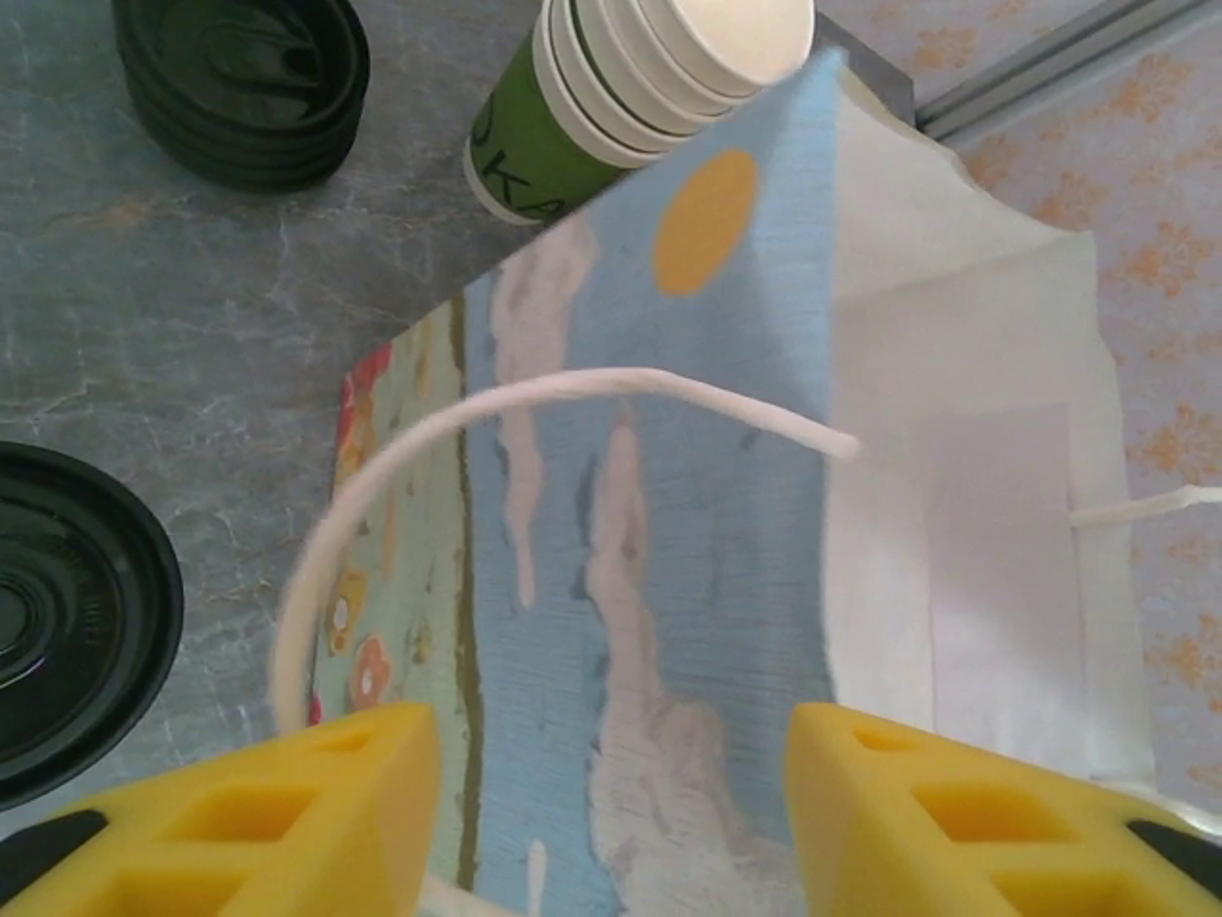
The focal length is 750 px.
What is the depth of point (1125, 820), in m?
0.063
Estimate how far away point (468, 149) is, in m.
0.387
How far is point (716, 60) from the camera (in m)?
0.265
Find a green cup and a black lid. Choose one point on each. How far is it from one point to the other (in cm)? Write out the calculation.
Green cup: pixel (537, 161), depth ≈ 34.7 cm
Black lid: pixel (90, 583), depth ≈ 18.2 cm
Difference across the image ≈ 19.4 cm
Depth difference = 34.7 − 18.2 = 16.5 cm
Distance = √(difference across the image² + depth difference²) = √(19.4² + 16.5²) = 25.5 cm
